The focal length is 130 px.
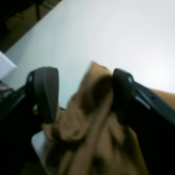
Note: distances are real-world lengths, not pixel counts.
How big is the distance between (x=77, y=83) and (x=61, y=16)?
0.270 meters

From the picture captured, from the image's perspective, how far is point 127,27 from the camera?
29.9 cm

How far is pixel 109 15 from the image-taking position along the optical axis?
0.341 meters

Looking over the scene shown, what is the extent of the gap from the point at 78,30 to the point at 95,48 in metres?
0.093

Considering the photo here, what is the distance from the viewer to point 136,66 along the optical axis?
0.247m

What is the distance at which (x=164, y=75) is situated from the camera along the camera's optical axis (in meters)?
0.221

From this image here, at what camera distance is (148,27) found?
0.278 metres

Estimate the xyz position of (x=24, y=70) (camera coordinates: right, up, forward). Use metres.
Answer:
(-0.179, 0.048, 0.374)

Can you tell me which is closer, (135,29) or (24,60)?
(135,29)

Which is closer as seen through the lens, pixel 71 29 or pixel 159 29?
pixel 159 29

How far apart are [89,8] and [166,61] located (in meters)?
0.276

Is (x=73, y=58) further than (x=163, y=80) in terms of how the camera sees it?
Yes

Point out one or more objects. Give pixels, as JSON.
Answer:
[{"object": "t-shirt", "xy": [94, 136]}]

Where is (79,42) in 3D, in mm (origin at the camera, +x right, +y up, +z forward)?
(-20, 115, 339)

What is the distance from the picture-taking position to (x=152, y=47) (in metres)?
0.253

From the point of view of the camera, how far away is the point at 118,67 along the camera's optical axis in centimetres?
26.1

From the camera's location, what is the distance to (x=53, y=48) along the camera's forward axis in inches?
14.49

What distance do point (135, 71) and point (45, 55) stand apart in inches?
9.69
